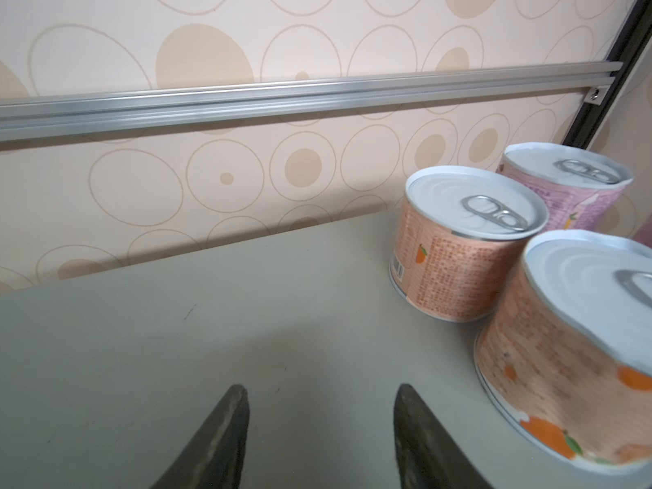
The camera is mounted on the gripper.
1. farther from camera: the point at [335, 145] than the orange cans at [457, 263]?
Yep
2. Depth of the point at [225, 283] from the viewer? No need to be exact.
19 centimeters
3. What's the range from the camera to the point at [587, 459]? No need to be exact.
11 centimeters
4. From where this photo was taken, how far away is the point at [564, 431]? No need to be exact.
11 centimeters
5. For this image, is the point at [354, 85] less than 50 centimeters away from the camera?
Yep
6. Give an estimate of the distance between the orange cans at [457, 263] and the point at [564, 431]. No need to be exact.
8 centimeters
